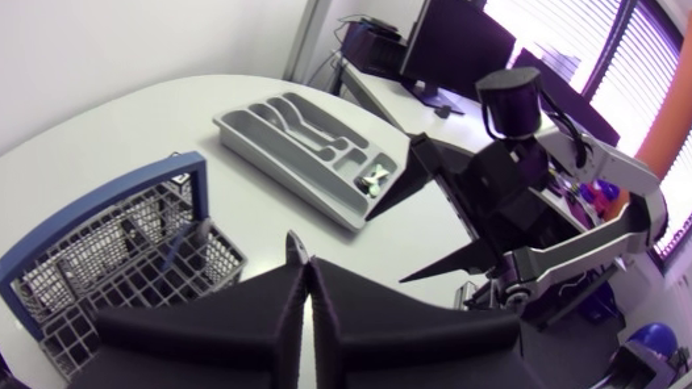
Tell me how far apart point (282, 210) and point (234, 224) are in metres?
0.09

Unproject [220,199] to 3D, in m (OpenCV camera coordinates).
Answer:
(-0.212, 0.008, 0.474)

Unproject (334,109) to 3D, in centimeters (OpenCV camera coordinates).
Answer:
(-3.1, -26.3, 89.9)

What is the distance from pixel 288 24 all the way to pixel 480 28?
0.88 m

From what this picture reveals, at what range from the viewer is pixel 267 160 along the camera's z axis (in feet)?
1.71

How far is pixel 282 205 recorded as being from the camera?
1.711 feet

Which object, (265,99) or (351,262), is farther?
(265,99)

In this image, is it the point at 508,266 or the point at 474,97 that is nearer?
the point at 508,266

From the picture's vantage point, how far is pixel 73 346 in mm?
137

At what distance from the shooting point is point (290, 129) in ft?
2.32

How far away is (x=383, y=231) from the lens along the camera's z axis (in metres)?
0.57

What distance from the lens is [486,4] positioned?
1635mm

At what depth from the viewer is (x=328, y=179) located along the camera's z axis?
58.6 cm

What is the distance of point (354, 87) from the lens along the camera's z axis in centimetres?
135.6

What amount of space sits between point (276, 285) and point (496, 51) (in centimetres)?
161.4

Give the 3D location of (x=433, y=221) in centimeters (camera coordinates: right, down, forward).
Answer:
(20.3, 6.2, 66.6)

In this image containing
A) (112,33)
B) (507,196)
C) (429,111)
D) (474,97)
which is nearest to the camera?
(507,196)

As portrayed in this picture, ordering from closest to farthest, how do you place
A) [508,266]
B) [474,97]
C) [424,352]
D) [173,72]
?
[424,352]
[508,266]
[173,72]
[474,97]

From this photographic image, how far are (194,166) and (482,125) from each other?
161.9 centimetres

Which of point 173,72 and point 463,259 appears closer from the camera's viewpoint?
point 463,259

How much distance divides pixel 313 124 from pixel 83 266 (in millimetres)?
643

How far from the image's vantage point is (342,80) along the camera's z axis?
1.47 metres

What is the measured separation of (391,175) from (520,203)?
1.80 m
